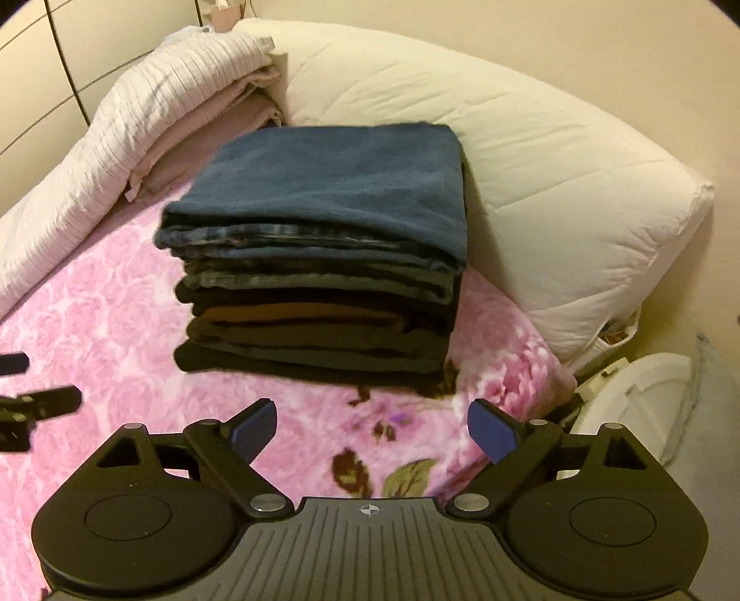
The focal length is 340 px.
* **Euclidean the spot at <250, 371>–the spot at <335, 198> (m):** 0.276
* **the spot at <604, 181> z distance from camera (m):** 0.315
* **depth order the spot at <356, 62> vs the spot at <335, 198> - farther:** spot at <356, 62>
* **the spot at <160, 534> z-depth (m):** 0.041
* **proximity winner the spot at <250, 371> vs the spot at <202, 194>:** spot at <202, 194>
